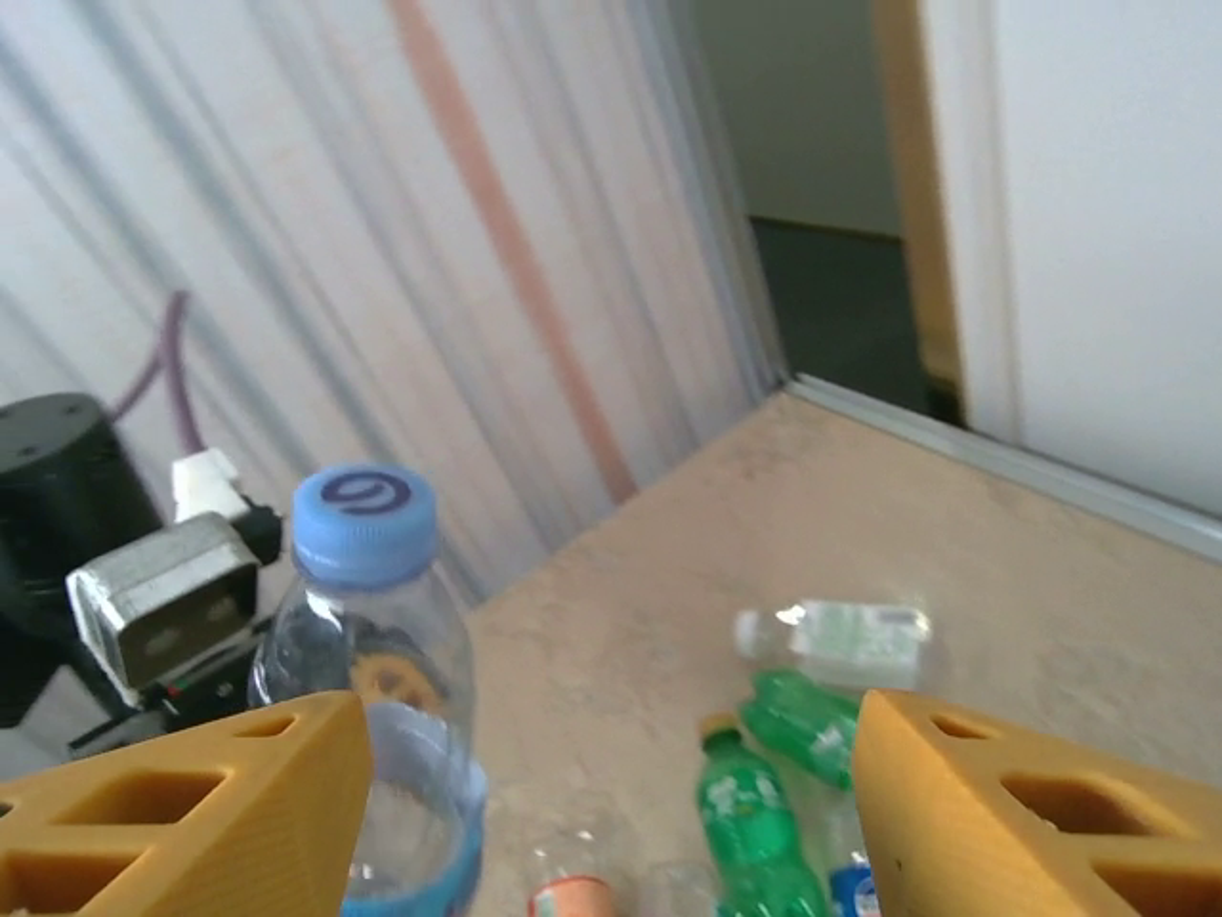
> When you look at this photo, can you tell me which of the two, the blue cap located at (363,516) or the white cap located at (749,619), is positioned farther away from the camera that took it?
the white cap
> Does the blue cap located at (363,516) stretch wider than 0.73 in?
yes
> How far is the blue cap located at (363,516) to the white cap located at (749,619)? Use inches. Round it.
20 in
